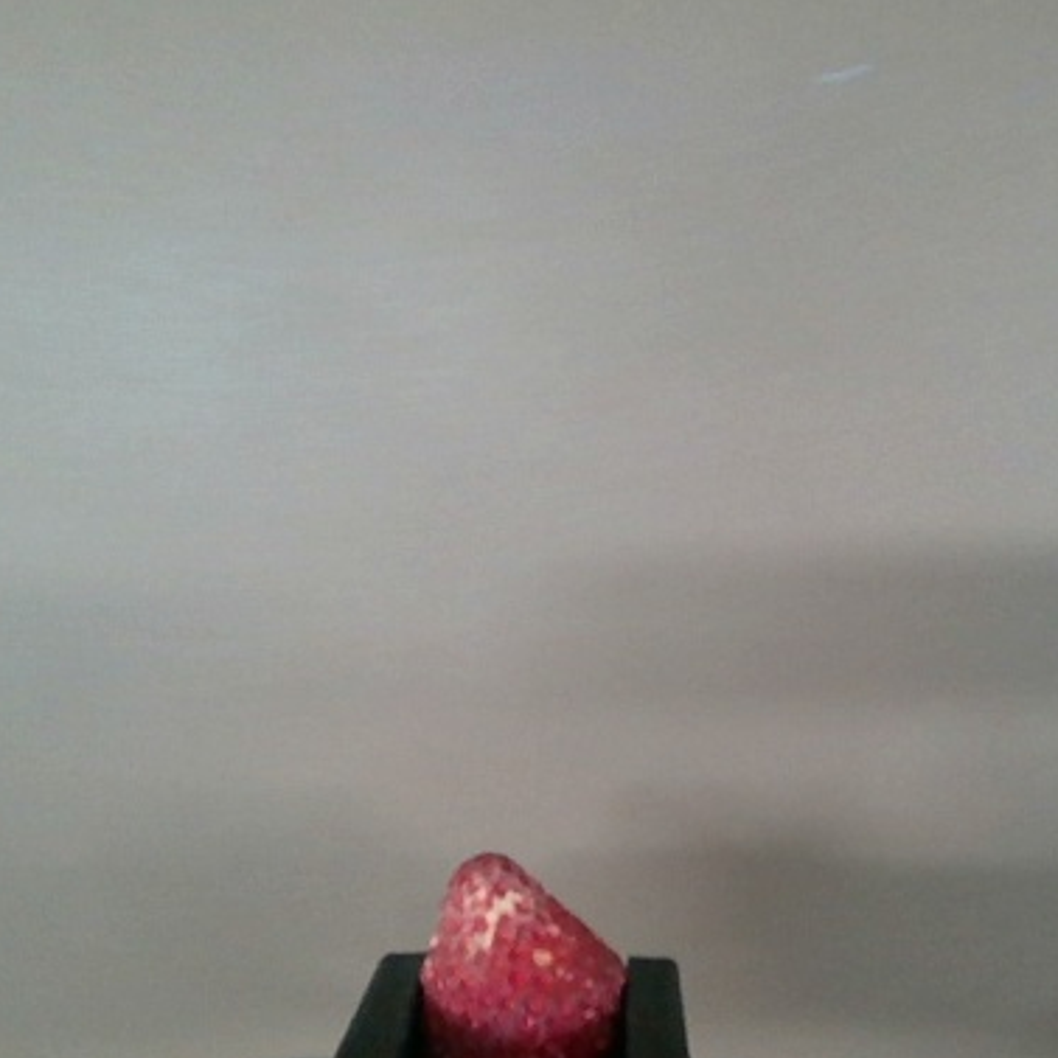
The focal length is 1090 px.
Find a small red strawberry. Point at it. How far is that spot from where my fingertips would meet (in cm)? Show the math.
Where the fingertips would meet: at (533, 1022), depth ≈ 16.4 cm
Small red strawberry: at (520, 980), depth ≈ 13.7 cm
Ahead = object depth - fingertip depth = 13.7 - 16.4 = -2.7 cm
Right of the fingertips ≈ 0.0 cm
Down from the fingertips ≈ -1.5 cm
Distance = sqrt(ahead^2 + right^2 + down^2) = sqrt((-2.7)^2 + 0.0^2 + (-1.5)^2) = 3.1 cm
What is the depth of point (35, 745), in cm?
24.4
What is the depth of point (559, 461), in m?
0.225
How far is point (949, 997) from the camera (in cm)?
23.5
